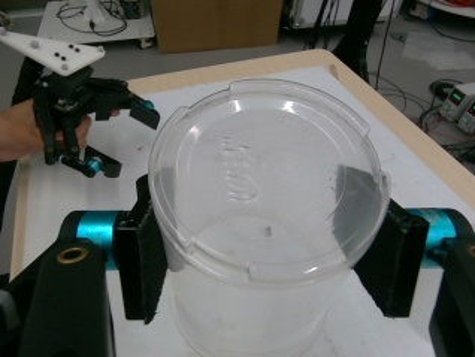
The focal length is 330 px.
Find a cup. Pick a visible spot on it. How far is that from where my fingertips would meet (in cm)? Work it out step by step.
Where the fingertips would meet: pixel (246, 196), depth ≈ 11.2 cm
Cup: pixel (263, 200), depth ≈ 8.4 cm
Ahead = object depth − fingertip depth = 8.4 − 11.2 = -2.8 cm
Right of the fingertips ≈ 0.2 cm
Down from the fingertips ≈ 0.0 cm
Straight-line distance = √(ahead² + right² + down²) = √((-2.8)² + 0.2² + 0.0²) = 2.8 cm
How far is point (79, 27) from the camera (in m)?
1.931
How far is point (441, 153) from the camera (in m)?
0.481
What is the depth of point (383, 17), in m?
2.110
